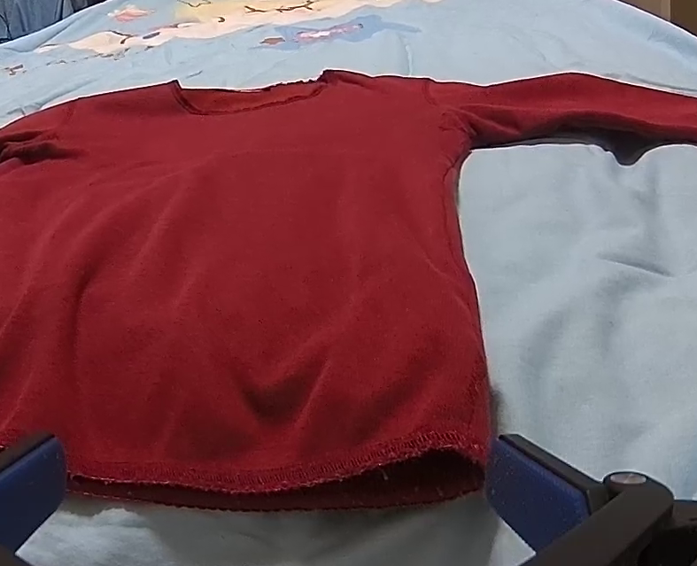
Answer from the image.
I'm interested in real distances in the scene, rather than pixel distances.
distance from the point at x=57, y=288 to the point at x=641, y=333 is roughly two hundred eighty-two millimetres
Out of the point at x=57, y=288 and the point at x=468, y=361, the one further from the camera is the point at x=57, y=288.
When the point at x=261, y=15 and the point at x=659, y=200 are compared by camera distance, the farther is the point at x=261, y=15.
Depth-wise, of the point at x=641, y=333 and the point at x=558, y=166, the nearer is the point at x=641, y=333.
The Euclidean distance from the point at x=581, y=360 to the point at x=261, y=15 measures one thousand three hundred forty-five millimetres.
